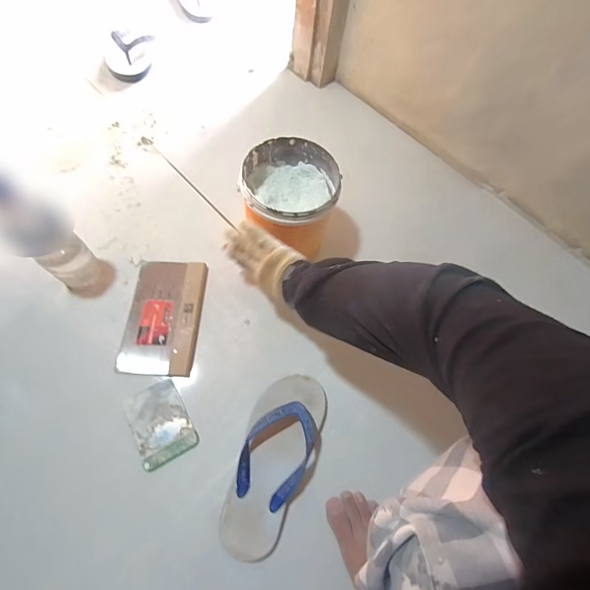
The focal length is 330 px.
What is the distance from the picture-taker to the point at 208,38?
2.871 feet

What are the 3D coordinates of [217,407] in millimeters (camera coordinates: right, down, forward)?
(-124, 180, 533)

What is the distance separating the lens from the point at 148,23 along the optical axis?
2.695 ft

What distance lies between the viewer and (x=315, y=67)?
0.797m

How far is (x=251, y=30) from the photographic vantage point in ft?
2.883

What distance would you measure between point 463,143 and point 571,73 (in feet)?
0.664

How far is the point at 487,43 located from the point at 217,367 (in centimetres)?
73.1

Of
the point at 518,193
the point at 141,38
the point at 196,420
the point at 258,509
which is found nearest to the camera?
the point at 258,509

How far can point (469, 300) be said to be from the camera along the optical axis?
0.238 metres

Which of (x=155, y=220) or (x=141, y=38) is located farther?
(x=141, y=38)

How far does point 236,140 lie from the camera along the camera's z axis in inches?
30.63

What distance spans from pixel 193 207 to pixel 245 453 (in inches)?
17.85

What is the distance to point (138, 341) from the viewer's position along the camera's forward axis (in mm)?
546

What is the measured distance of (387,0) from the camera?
2.116 feet

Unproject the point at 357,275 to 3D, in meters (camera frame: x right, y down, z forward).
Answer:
(0.063, -0.020, 0.341)

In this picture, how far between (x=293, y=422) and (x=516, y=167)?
2.182 ft

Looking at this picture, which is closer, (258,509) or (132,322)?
(258,509)

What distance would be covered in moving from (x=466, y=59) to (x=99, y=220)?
0.739 m

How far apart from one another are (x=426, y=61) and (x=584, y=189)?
0.393m

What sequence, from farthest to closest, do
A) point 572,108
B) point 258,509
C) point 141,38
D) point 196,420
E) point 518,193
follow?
point 141,38
point 518,193
point 572,108
point 196,420
point 258,509

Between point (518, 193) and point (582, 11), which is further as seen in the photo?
point (518, 193)

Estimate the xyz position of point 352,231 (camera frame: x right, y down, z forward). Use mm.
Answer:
(113, -123, 653)

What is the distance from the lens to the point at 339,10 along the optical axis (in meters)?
0.704
